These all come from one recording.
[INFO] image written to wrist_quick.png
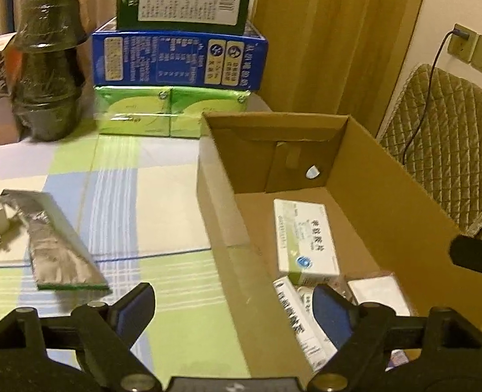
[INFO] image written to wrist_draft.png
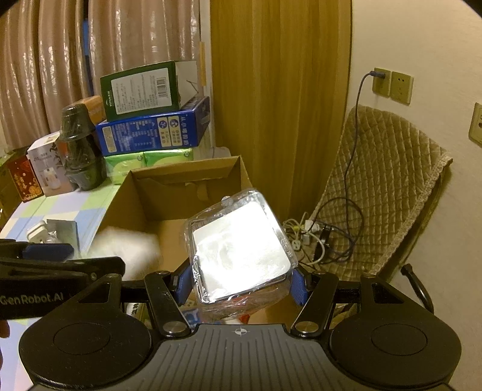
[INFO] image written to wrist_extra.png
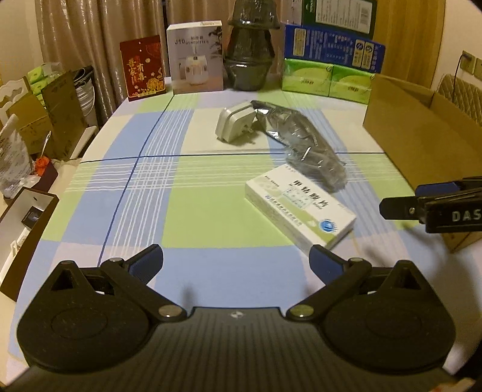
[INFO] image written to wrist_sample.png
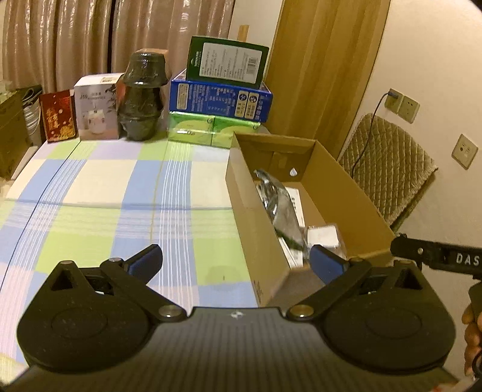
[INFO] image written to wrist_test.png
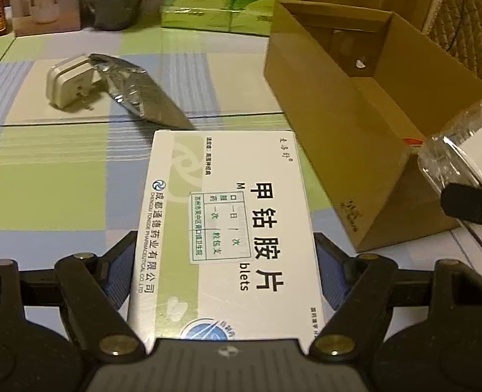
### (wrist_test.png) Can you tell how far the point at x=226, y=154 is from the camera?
16.4cm

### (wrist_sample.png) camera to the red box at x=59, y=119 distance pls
47.3cm

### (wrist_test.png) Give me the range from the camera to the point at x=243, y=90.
51.2cm

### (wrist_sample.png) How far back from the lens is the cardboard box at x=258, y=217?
30.1cm

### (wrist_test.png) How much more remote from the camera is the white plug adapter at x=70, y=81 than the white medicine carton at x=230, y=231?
25.8cm

